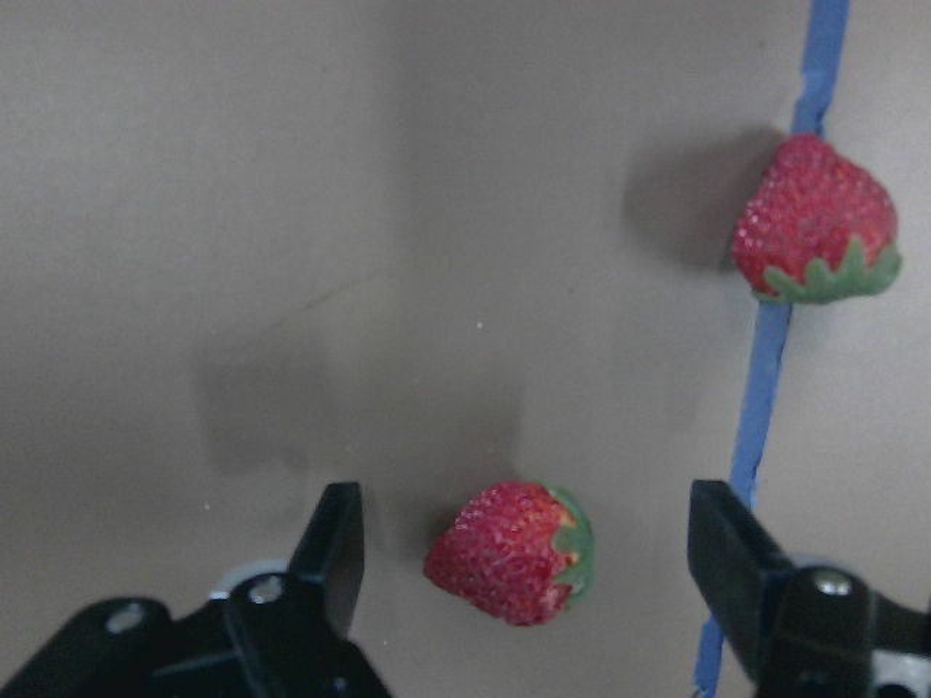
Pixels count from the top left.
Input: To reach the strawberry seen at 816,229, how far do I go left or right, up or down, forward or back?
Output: 5.6 cm to the right, 6.6 cm up, 1.1 cm back
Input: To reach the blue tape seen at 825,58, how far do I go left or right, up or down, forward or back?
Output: 6.4 cm to the right, 10.2 cm up, 1.0 cm forward
